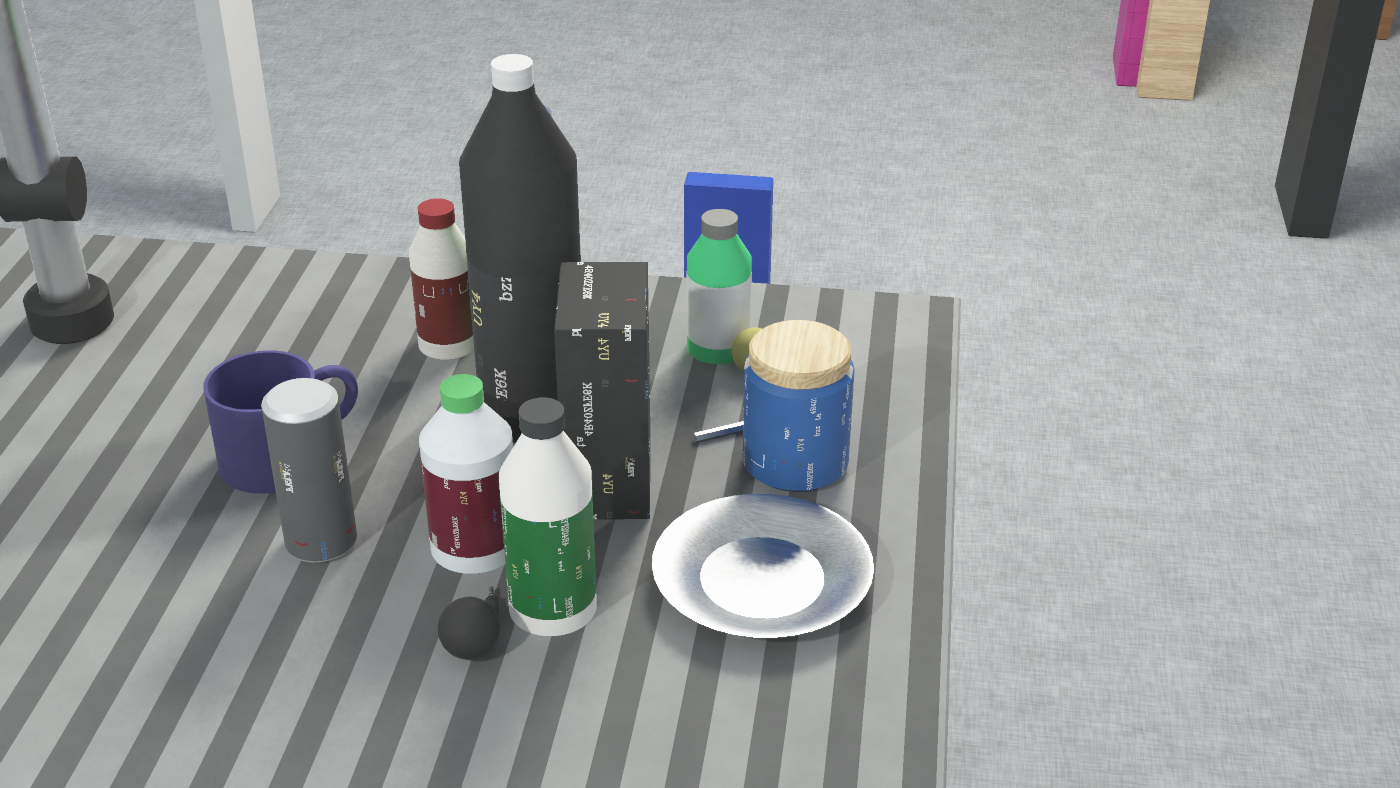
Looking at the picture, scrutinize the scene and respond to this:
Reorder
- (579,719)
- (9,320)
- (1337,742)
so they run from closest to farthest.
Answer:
(579,719) → (9,320) → (1337,742)

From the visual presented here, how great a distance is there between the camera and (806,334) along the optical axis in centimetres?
136.3

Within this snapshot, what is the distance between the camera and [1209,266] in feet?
9.956

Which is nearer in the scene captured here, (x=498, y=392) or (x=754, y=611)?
(x=754, y=611)

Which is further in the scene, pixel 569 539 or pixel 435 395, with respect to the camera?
pixel 435 395

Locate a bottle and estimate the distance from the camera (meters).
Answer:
[517,238], 1.327 meters

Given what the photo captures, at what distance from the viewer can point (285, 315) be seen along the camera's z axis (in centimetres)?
159.2

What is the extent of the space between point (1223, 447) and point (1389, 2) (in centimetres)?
161.8

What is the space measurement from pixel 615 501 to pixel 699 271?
0.782ft

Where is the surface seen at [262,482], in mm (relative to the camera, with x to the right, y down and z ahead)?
(-337, 68, 1374)

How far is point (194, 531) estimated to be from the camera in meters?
1.343

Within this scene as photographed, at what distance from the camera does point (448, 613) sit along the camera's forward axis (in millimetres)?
1211

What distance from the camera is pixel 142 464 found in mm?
1411

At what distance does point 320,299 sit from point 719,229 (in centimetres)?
39.1

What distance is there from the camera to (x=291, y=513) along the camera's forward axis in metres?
1.285

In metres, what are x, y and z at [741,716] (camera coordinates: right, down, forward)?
(0.028, 0.214, 1.186)

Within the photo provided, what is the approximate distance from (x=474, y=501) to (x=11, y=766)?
13.67 inches

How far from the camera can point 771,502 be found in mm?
1348
